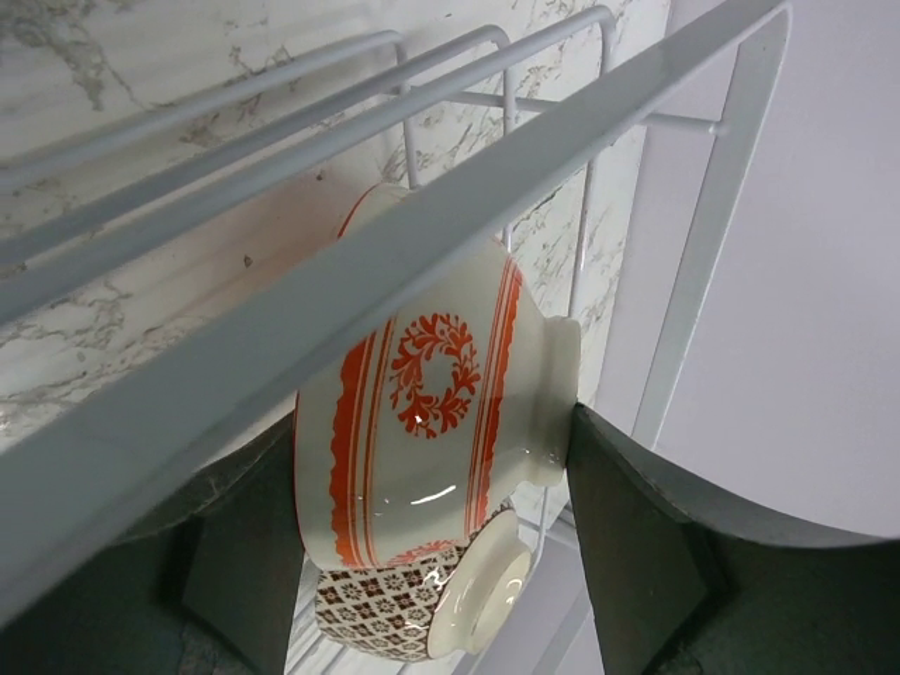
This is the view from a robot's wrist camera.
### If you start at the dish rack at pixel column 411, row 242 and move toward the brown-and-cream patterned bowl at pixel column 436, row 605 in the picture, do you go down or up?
down

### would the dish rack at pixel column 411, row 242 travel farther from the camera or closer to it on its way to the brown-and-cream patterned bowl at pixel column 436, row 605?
farther

